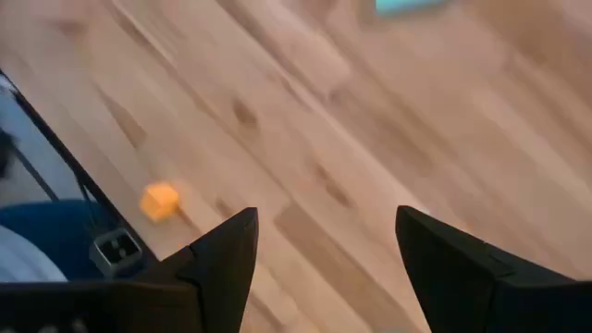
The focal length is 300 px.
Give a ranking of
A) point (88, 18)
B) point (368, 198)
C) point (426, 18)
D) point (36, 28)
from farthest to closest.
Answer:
point (36, 28) > point (88, 18) > point (368, 198) > point (426, 18)

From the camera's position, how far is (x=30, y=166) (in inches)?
19.35

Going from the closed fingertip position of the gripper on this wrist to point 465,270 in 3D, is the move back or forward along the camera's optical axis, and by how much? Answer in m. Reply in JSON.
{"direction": "back", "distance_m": 0.041}

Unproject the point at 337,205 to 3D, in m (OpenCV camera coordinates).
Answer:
(0.035, 0.039, 0.300)

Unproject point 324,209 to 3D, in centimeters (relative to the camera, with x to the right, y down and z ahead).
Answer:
(2.2, 4.3, 30.6)

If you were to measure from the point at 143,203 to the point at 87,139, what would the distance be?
0.507ft

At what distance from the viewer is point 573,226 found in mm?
230

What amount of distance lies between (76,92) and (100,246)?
216mm

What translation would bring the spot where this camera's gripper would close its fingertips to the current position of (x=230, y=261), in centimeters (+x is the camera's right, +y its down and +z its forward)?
(-2.8, 0.5, -3.4)

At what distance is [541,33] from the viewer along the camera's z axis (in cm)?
21.5

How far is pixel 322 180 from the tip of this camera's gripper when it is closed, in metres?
0.192

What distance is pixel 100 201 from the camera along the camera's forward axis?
43.8 centimetres

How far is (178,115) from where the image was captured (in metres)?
0.353

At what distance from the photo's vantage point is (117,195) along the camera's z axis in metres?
0.422

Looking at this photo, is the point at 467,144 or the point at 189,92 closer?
the point at 467,144

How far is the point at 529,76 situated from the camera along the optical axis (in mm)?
222

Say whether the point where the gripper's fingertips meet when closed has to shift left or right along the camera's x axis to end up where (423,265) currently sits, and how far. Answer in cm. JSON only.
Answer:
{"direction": "right", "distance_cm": 2.4}

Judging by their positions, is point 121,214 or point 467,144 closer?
point 467,144

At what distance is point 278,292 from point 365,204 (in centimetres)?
15.3

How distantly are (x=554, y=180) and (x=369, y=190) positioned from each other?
5.60 inches

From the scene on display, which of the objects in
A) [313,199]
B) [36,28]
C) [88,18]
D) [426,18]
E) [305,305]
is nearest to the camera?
[426,18]

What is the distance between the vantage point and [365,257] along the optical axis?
299 mm

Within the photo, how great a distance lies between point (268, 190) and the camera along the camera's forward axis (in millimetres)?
326

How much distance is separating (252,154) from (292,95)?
0.079 metres

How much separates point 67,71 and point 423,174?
0.477 metres

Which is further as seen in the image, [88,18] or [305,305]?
[88,18]

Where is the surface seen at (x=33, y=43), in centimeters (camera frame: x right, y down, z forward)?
(-38.8, -17.8, 42.9)
